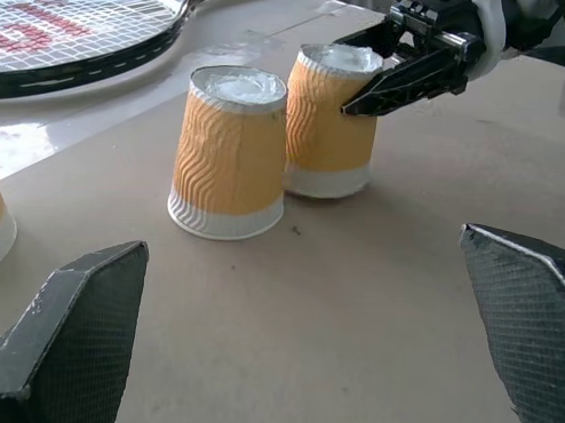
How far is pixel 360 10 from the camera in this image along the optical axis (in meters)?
0.72

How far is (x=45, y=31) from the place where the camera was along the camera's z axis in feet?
1.46

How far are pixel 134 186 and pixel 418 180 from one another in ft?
0.69

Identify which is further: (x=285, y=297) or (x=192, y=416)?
(x=285, y=297)

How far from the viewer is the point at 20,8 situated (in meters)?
0.49

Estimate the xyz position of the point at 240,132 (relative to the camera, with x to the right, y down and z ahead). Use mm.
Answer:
(-21, -41, 233)

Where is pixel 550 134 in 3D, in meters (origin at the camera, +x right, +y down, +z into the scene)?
(0.266, -0.077, 0.460)

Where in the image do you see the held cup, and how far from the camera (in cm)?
(326, 124), 28.6 cm

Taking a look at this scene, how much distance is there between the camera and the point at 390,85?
27.3 centimetres

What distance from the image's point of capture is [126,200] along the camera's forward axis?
0.28 m

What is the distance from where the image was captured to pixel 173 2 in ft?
1.78

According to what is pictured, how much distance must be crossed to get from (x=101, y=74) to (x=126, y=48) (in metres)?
0.04

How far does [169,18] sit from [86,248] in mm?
374

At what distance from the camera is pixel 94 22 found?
0.48m

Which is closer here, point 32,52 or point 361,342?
point 361,342

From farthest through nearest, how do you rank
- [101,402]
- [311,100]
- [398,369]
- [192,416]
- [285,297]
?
[311,100] > [285,297] > [398,369] > [192,416] > [101,402]

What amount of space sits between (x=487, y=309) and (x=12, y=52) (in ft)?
1.48

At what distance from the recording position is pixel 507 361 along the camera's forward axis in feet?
0.28
